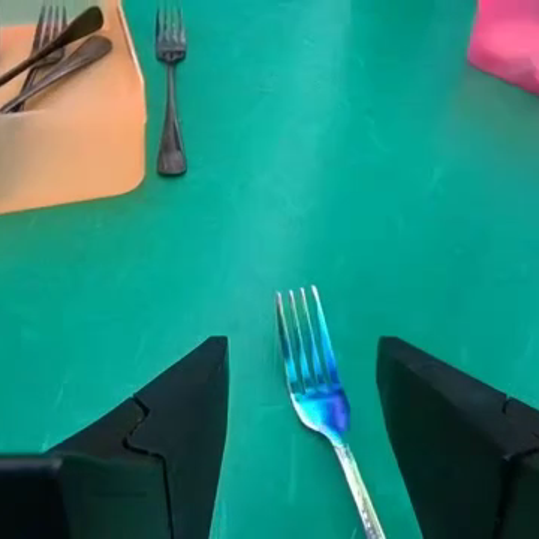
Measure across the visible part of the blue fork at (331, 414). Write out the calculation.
True size ~ 2.2 cm
Edge pixels: (303, 423), (349, 410)
Size in the image = sqrt((349 - 303)**2 + (423 - 410)**2) = 48 px
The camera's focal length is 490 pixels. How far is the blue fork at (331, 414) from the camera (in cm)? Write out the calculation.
Depth = focal length * true size / size in the image = 490 * 2.2 / 48 = 22.5 cm
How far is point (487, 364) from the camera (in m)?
0.239
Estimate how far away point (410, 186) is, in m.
0.317
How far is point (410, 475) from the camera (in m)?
0.089
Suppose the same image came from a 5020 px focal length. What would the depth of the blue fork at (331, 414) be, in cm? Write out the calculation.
Depth = focal length * true size / size in the image = 5020 * 2.2 / 48 = 230.1 cm
